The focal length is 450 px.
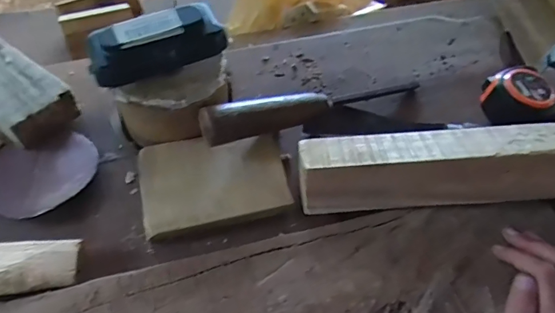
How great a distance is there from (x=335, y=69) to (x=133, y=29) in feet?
0.724

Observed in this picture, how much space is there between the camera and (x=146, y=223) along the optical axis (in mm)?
359

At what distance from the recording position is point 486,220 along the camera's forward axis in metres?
0.363

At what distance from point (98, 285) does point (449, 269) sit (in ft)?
0.861

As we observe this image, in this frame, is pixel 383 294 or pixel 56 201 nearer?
pixel 383 294

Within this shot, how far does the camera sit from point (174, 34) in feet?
1.153

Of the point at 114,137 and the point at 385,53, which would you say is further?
the point at 385,53

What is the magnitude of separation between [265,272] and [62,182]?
7.54 inches

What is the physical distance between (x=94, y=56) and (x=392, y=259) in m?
0.279

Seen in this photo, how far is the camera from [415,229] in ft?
1.172

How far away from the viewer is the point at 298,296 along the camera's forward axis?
327mm

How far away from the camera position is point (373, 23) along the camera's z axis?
54.0 cm

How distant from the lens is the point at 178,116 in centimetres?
36.8

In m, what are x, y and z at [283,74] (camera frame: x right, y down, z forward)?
(0.006, -0.087, 0.472)

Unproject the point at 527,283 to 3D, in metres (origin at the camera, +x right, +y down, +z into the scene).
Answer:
(0.178, 0.090, 0.317)

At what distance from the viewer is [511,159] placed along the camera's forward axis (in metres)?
0.343

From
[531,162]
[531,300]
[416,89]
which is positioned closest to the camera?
[531,300]

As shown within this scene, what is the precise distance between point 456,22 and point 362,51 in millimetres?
132

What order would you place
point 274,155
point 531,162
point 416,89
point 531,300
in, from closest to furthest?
point 531,300 < point 531,162 < point 274,155 < point 416,89

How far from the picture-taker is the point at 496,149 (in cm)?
35.0

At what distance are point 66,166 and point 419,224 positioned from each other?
0.995 feet

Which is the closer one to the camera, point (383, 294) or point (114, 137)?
point (383, 294)

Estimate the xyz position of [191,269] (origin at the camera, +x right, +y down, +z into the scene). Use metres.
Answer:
(-0.064, 0.084, 0.332)
